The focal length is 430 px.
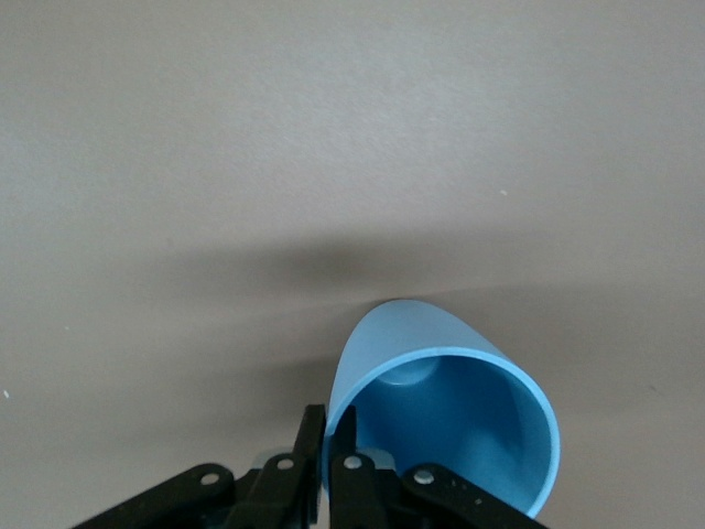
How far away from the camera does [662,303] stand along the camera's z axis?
0.24 meters

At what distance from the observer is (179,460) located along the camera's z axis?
26.7 cm

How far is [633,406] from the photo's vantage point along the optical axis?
0.837 feet

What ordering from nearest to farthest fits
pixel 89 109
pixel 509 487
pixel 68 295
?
pixel 509 487
pixel 89 109
pixel 68 295

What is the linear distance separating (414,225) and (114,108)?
0.17 m

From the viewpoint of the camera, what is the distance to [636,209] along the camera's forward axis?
231 millimetres

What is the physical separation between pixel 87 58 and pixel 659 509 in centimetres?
42.5

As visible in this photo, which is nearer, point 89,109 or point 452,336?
point 452,336

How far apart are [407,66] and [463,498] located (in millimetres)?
197

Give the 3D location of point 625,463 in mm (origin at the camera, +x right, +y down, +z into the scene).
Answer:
(168, 121, 263)

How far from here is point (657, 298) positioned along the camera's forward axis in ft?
0.79

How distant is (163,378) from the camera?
0.26 m

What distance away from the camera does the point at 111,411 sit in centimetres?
26.0

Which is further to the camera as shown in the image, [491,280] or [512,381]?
[491,280]

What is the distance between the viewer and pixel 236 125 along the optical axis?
8.84 inches

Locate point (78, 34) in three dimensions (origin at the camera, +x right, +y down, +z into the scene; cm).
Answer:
(-14.2, -12.0, 21.6)

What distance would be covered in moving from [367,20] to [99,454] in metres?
0.30

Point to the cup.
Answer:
(441, 408)
